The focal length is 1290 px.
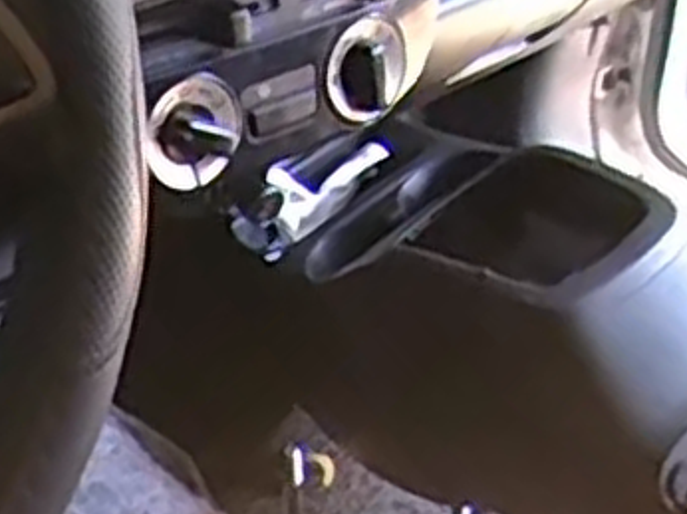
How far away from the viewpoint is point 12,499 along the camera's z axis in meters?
0.343

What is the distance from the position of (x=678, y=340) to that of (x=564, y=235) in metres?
0.163

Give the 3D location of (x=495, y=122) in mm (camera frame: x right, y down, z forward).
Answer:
(141, -127, 1229)

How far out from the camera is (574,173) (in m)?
0.843

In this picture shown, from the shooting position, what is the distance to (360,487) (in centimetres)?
106.7

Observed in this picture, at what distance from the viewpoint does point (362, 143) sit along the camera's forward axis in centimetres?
107.0

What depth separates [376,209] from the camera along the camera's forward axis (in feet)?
3.199

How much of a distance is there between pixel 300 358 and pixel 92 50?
2.148 feet

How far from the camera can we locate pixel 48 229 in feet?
1.135

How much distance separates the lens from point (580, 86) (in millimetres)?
1234

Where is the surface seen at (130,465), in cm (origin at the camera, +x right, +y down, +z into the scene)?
(-14.3, 14.0, 86.3)

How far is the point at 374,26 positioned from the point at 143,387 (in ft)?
1.899

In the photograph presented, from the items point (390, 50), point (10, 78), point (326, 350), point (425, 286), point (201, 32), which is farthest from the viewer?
point (326, 350)

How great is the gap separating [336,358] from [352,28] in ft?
1.261

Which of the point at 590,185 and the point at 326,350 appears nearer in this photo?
the point at 590,185

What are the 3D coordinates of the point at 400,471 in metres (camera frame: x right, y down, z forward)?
(0.040, 0.156, 0.962)

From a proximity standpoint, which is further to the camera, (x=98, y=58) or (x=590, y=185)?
(x=590, y=185)

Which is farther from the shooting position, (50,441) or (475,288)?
(475,288)

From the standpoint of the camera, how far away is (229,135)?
0.563m

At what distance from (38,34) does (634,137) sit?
3.684 feet

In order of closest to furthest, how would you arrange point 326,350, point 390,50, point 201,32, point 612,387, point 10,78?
point 10,78
point 201,32
point 390,50
point 612,387
point 326,350

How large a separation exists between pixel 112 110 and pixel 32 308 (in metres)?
0.059

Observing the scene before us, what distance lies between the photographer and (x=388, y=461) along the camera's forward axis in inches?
38.04
